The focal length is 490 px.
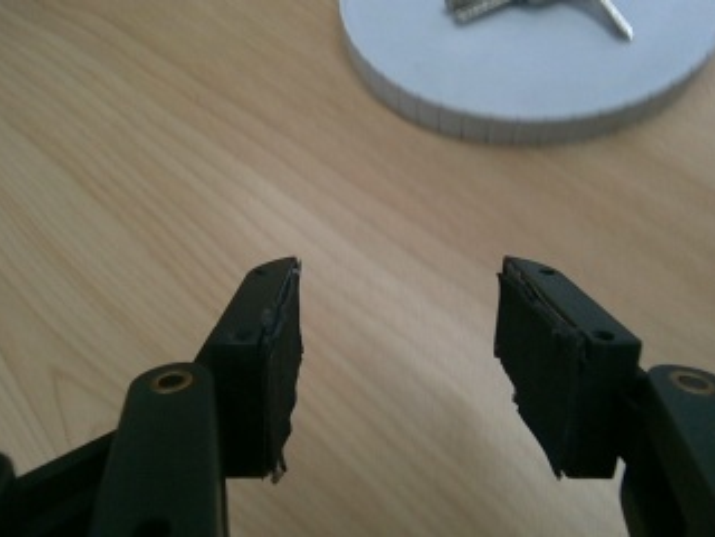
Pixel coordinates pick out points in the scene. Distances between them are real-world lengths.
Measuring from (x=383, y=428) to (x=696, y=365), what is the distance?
0.102 m

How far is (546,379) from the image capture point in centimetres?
7.9

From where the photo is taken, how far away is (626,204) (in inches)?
7.02

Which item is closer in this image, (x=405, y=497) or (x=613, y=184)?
(x=405, y=497)

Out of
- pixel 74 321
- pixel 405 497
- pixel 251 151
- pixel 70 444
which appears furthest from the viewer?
pixel 251 151

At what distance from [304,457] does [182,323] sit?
0.069 metres

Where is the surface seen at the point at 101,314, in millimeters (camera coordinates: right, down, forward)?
(-100, 18, 190)

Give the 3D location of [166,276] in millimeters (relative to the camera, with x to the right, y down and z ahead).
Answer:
(-76, 3, 194)

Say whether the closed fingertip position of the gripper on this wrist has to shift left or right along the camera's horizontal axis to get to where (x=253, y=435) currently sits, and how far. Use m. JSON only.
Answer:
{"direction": "left", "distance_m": 0.025}

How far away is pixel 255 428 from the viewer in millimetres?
73

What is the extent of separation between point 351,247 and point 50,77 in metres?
0.196

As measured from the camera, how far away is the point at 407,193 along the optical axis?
0.193 meters

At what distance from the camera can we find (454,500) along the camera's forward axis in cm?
14.7

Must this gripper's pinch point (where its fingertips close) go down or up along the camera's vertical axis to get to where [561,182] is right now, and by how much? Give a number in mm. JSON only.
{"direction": "up", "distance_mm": 39}

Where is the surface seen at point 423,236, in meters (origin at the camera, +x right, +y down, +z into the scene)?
(0.025, -0.012, 0.185)

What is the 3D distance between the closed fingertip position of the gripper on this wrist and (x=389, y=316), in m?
0.062

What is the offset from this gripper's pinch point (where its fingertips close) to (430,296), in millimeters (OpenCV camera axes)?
(17, 4, 62)

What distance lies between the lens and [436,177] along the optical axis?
19.4 cm

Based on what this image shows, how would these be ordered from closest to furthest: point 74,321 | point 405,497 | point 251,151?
point 405,497, point 74,321, point 251,151

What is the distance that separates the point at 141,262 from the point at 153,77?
0.105 meters

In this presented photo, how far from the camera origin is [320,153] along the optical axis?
20.8cm

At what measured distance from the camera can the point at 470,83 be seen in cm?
19.5

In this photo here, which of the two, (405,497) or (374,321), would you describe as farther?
(374,321)

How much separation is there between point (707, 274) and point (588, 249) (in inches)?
1.52

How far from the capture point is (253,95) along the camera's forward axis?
22.7cm

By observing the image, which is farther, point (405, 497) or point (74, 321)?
point (74, 321)

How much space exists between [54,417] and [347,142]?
155 millimetres
